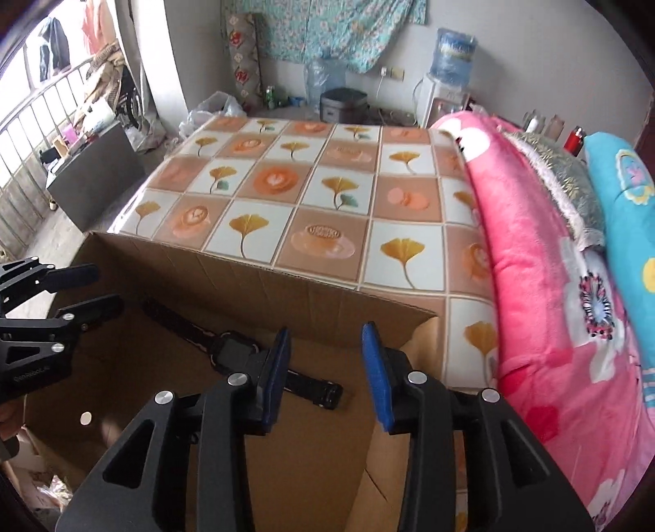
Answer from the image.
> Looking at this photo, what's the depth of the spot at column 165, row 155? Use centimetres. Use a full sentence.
The z-distance from the camera to the spot at column 165, row 155 is 121.5 centimetres.
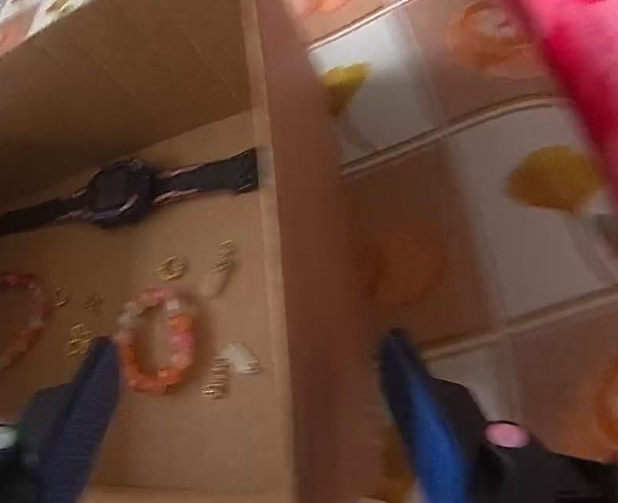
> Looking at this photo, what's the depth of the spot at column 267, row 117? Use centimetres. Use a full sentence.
The z-distance from the camera to the spot at column 267, row 117 is 12.4 centimetres.
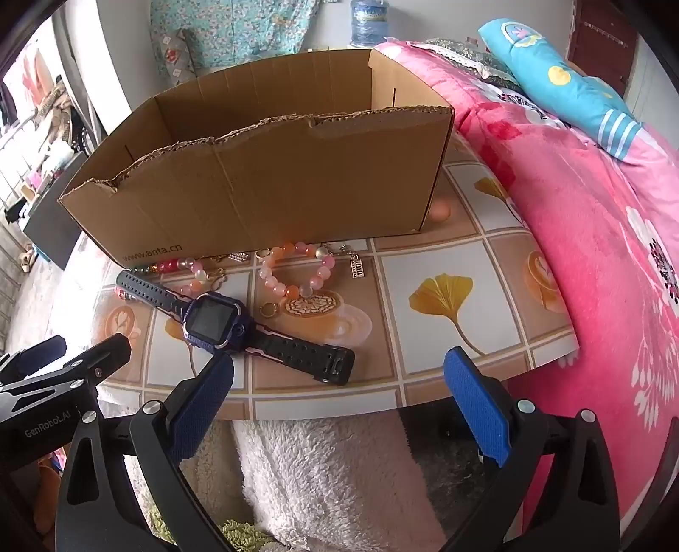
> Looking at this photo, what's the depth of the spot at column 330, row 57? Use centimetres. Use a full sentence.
The z-distance from the camera to the spot at column 330, row 57 is 25.2 centimetres.
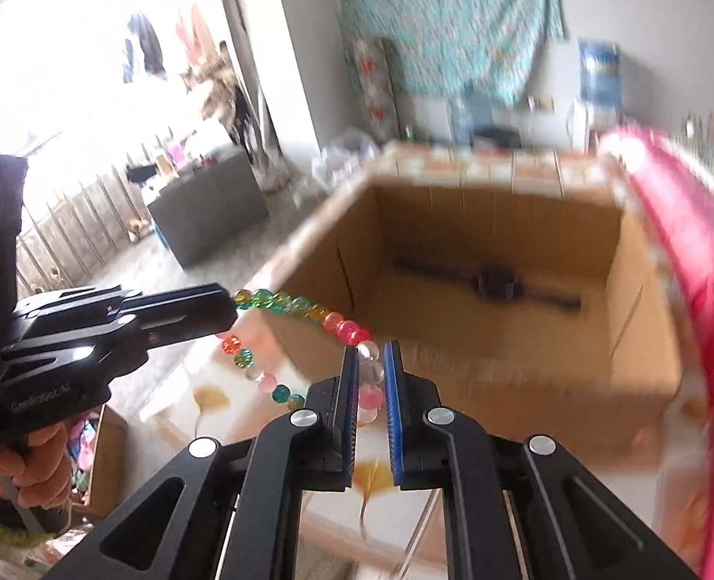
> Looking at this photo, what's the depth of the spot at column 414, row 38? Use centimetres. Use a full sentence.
The z-distance from the camera to the spot at column 414, row 38 is 156.6 centimetres.
